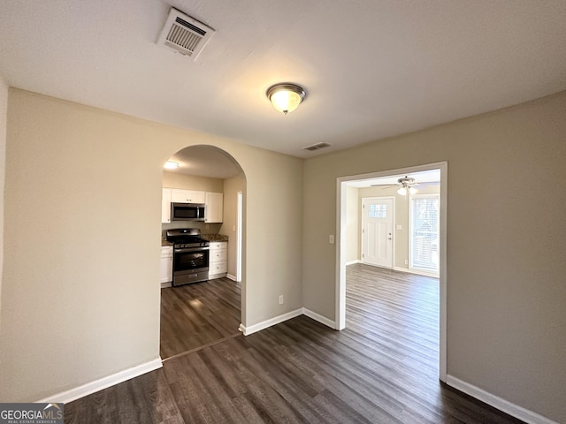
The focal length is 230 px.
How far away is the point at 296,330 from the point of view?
10.2 ft

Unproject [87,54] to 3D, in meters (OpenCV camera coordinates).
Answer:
(-1.14, -0.92, 1.32)

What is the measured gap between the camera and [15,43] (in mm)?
1237

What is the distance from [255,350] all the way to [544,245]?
9.24 ft

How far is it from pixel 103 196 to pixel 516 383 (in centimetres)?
378

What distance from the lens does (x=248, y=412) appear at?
5.91ft

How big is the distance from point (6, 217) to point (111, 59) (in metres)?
1.42

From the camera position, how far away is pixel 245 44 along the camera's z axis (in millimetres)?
1236

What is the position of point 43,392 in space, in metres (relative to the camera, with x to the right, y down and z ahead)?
(-1.88, 1.42, 1.79)

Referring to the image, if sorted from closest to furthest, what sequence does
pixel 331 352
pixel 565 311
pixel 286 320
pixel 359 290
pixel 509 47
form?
pixel 509 47
pixel 565 311
pixel 331 352
pixel 286 320
pixel 359 290

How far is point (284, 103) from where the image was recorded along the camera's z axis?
1643 mm

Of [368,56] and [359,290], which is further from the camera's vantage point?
[359,290]

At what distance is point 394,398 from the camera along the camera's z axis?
196cm

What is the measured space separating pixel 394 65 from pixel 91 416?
3280mm

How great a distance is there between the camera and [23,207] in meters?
1.72

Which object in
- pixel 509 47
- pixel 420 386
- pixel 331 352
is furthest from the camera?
pixel 331 352

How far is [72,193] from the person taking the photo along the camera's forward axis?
1905 millimetres

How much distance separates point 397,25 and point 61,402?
346 cm

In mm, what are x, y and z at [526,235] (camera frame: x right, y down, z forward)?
(1915, 184, 1789)

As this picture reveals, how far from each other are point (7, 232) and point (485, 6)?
3.16 m

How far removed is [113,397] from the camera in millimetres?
1917

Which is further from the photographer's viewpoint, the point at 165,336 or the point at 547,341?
the point at 165,336

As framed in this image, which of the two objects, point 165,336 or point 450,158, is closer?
point 450,158
